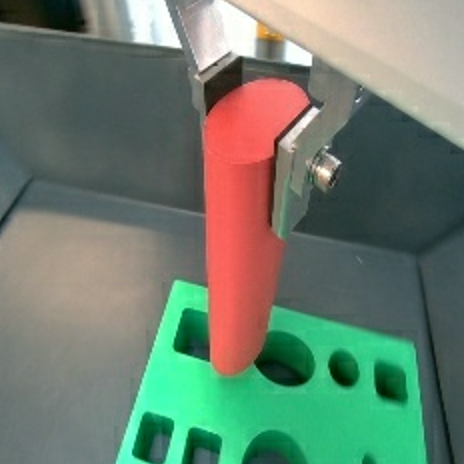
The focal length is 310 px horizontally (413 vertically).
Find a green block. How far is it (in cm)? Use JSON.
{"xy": [345, 411], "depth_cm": 25.5}
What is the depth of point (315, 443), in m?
0.243
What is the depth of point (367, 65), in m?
0.070
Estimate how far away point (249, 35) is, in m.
0.364
